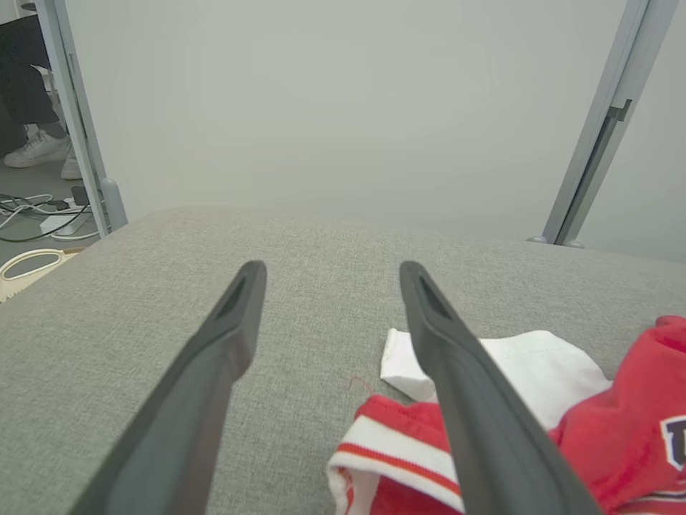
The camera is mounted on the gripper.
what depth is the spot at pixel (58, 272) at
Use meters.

Estimated at 0.327 m.

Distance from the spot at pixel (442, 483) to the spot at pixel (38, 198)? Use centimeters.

My estimate is 159.1 cm.

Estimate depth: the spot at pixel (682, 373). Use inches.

Its depth is about 6.4 in.

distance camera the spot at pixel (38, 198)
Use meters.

Around 1.212 m.

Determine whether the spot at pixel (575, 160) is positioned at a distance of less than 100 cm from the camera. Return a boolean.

true

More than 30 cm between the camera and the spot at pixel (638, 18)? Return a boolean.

true

